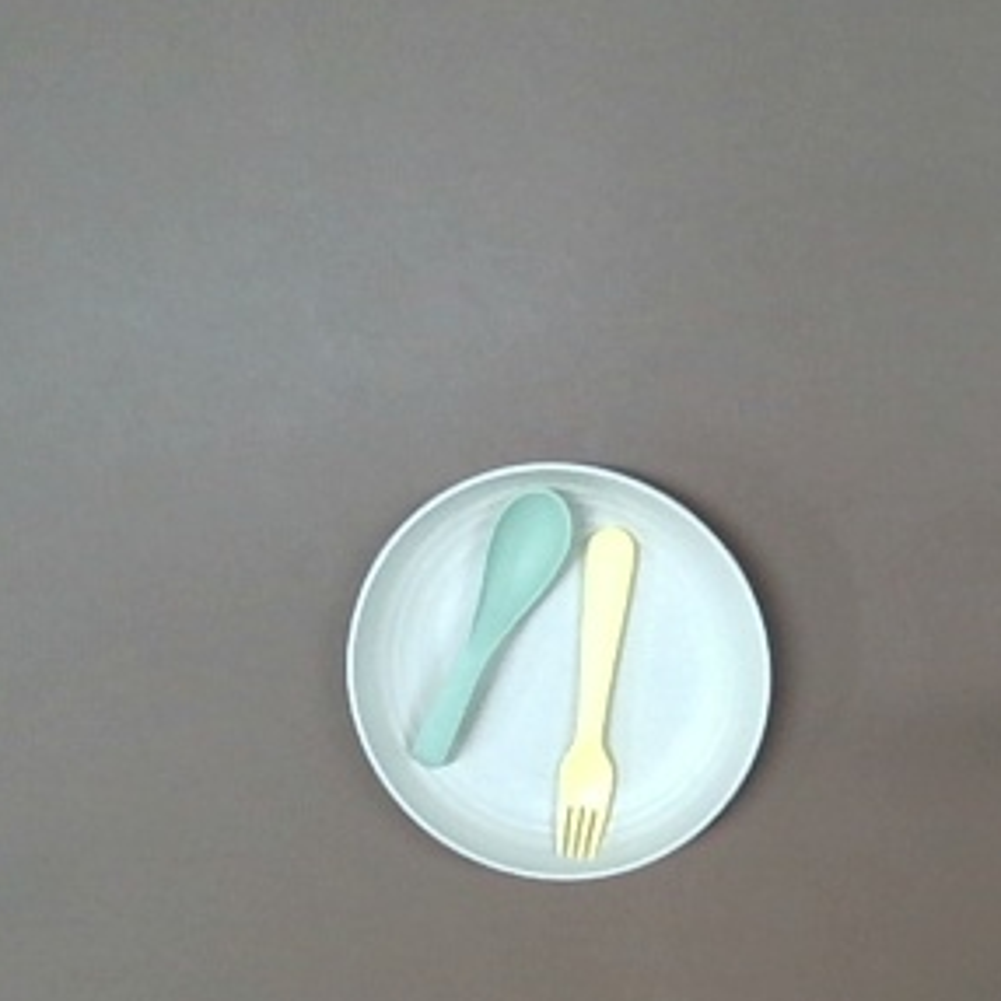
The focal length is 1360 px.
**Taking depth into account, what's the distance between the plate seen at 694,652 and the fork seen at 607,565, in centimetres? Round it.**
Approx. 6 centimetres.

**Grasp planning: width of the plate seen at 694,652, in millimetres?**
Approx. 197 millimetres.

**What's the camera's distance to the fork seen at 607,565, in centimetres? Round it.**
Approx. 63 centimetres.

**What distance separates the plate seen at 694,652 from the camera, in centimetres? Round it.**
Approx. 64 centimetres.

